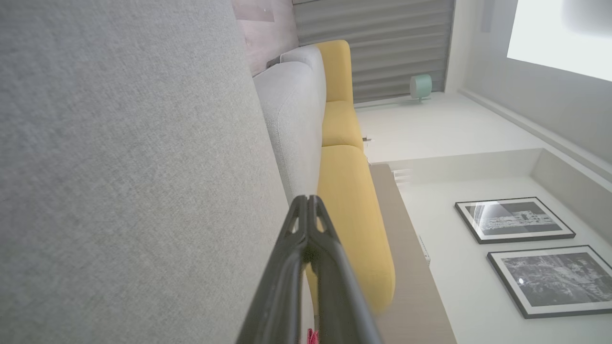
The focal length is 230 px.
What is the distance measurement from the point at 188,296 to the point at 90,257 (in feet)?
0.277

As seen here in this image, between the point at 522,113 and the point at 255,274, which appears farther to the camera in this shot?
the point at 522,113

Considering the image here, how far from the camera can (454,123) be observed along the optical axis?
262.9cm

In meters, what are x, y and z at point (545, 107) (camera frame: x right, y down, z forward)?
(2.374, -0.750, 2.190)

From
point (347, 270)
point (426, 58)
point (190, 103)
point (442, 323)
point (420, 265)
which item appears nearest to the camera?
point (347, 270)

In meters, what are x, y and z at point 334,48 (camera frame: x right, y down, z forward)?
(0.325, -1.527, 2.626)

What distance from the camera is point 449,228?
1707 mm

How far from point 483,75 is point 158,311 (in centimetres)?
403.4

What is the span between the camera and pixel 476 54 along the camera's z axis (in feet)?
10.043

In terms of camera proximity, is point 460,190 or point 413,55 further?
point 413,55

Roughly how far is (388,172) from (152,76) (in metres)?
1.999

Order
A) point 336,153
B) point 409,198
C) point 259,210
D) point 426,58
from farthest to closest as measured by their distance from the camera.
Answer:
point 426,58 → point 409,198 → point 336,153 → point 259,210

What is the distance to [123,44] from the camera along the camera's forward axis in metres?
0.140

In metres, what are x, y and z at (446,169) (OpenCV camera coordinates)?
(1.294, -0.123, 2.122)

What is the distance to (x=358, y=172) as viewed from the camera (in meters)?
1.455

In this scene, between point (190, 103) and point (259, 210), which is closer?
point (190, 103)

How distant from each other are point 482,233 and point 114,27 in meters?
2.067

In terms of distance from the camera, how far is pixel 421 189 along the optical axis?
2121 mm

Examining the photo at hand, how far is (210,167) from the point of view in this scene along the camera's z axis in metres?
0.218

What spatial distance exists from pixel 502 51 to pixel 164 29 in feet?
12.215

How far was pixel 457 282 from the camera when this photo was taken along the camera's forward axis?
4.446 ft

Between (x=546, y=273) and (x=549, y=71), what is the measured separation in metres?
2.030

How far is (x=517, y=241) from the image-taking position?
4.995ft
